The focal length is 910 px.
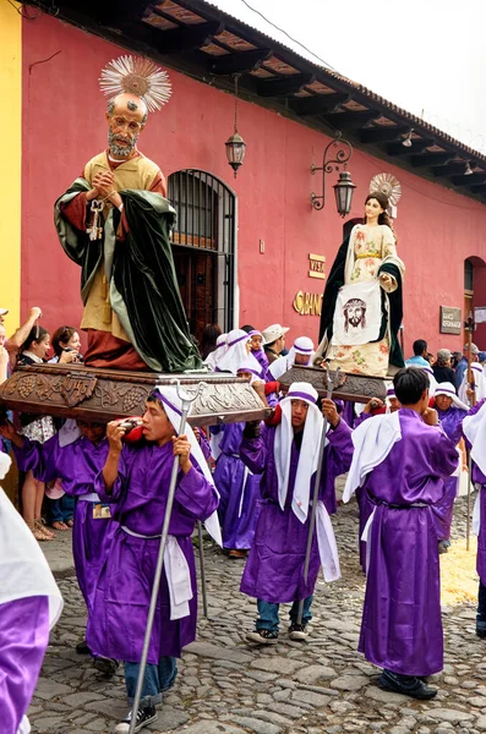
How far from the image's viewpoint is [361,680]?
16.0ft

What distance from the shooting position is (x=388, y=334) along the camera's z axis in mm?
8094

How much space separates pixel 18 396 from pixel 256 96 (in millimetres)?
7852

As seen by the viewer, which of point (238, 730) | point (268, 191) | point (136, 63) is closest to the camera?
point (238, 730)

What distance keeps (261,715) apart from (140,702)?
60 centimetres

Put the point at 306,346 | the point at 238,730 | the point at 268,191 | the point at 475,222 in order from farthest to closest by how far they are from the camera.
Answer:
the point at 475,222
the point at 268,191
the point at 306,346
the point at 238,730

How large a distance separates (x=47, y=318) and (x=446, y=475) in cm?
500

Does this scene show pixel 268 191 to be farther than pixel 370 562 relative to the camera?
Yes

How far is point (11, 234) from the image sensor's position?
8.30 metres

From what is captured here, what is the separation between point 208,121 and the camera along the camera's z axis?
10.9 meters

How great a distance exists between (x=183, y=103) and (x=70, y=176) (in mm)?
2217

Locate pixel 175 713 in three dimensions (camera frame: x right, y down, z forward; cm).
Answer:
(-32, 167, 436)

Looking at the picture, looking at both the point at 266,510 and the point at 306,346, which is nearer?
the point at 266,510

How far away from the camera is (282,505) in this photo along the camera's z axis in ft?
18.2

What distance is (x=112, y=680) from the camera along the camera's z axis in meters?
4.78

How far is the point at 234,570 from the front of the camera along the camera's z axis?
729 centimetres

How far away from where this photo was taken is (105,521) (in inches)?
199

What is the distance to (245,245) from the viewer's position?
11.7m

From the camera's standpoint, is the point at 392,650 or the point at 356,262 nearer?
the point at 392,650

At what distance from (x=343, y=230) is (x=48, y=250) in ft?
20.7

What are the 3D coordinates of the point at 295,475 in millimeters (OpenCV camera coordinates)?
(325, 669, 5602)

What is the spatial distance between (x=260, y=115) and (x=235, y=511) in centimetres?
610

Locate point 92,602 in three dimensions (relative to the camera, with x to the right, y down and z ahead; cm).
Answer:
(-75, 117, 449)
